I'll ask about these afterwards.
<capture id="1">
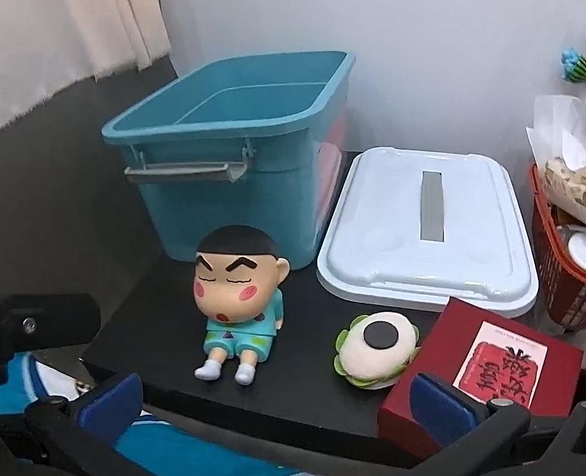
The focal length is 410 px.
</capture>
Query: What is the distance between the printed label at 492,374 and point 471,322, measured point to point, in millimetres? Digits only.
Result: 45
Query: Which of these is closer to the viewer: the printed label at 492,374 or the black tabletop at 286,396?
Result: printed label
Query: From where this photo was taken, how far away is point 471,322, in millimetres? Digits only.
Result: 261
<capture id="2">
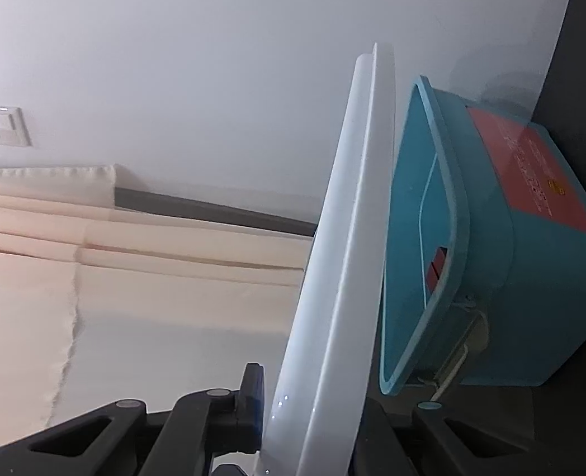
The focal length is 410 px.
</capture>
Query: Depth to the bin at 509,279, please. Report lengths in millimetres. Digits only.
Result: 229
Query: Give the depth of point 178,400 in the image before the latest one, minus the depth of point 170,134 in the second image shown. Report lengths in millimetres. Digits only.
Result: -300
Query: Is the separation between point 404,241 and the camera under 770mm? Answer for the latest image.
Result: yes
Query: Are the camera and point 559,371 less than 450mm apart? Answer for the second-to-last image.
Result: yes
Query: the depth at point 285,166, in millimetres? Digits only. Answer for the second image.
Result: 611
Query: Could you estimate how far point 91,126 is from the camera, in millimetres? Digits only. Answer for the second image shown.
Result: 596
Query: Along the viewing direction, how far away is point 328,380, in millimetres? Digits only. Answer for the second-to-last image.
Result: 285
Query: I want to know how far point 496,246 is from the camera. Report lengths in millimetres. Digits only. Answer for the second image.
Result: 226
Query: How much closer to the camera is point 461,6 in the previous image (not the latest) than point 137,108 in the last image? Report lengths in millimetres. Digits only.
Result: 116
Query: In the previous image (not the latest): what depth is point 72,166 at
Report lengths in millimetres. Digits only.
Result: 377
